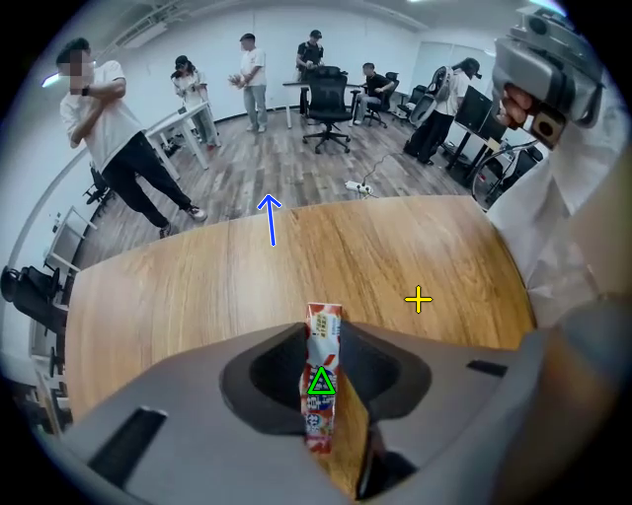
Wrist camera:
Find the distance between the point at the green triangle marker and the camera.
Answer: 2.9 inches
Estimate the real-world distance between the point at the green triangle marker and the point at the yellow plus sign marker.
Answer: 4.4 inches
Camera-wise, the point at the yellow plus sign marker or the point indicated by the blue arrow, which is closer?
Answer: the point at the yellow plus sign marker
